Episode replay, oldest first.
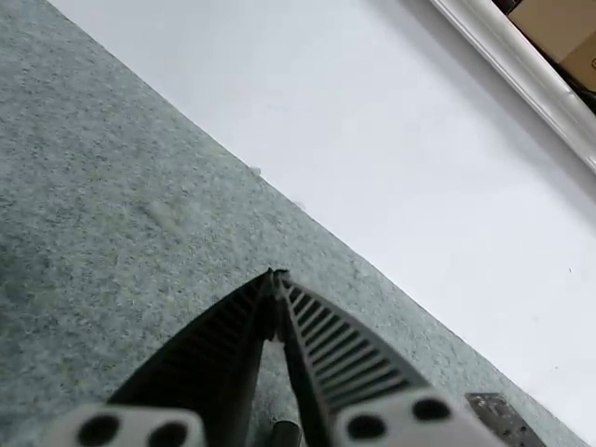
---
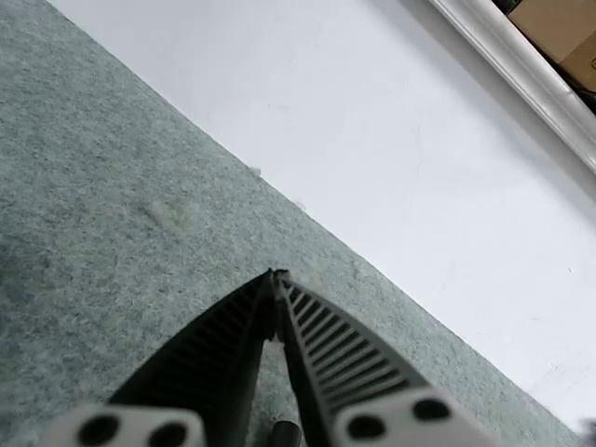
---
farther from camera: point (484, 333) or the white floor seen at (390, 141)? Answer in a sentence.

Point (484, 333) lies farther out.

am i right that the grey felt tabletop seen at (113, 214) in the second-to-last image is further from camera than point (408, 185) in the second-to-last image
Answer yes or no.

no

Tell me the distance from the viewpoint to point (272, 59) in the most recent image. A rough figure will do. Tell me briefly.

42 cm from the camera.

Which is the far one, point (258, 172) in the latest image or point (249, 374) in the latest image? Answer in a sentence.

Point (258, 172) in the latest image is further away.

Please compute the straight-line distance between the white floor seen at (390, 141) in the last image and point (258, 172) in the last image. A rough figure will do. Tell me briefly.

approx 15 cm

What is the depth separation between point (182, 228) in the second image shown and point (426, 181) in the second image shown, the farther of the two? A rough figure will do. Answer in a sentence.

That's about 13 cm.

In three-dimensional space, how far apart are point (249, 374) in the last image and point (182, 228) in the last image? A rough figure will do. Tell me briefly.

Approximately 23 cm.

